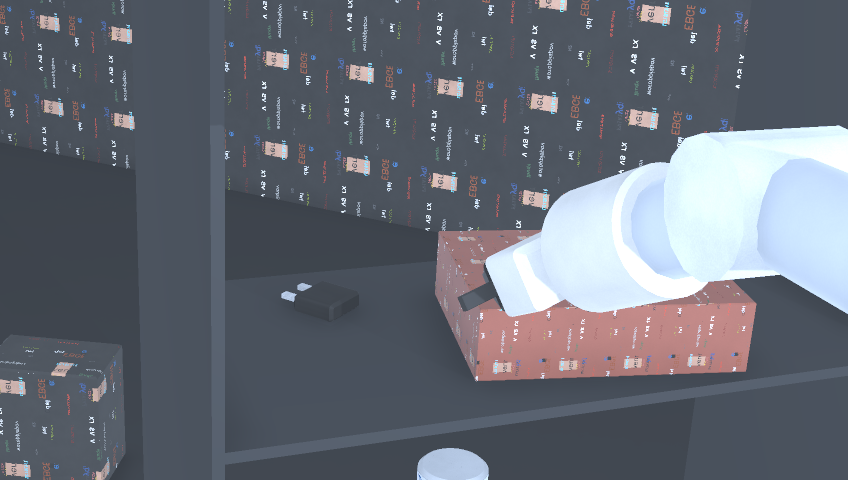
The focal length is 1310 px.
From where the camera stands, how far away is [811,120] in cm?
114.0

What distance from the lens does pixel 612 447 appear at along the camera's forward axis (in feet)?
9.091

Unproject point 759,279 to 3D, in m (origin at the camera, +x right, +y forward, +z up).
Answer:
(0.302, 1.184, -0.036)

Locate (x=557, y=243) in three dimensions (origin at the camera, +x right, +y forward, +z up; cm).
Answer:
(6.8, 67.3, -0.2)

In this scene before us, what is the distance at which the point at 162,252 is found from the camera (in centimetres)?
96.5

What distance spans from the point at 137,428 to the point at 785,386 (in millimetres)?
1812

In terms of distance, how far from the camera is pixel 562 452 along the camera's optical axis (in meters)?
2.740

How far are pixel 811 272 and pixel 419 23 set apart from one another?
3.299m

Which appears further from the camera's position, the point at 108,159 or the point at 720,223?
the point at 108,159

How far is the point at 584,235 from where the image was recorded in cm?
65.1

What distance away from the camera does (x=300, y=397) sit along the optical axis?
0.928m

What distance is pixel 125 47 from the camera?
4187 millimetres

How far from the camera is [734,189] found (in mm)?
545

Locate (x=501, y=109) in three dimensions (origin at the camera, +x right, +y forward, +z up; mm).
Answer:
(219, 3718, 370)

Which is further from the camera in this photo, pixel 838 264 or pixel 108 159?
pixel 108 159

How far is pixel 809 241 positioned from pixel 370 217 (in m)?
3.516

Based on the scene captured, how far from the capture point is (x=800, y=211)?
51.6 centimetres

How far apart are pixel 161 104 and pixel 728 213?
0.488 meters

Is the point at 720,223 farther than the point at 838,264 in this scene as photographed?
Yes

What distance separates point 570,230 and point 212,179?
23.4cm

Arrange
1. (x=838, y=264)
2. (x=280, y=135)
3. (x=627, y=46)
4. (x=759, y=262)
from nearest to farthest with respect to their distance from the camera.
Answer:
(x=838, y=264), (x=759, y=262), (x=627, y=46), (x=280, y=135)

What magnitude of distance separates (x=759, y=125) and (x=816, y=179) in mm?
707

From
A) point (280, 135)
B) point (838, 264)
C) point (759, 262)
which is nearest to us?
point (838, 264)
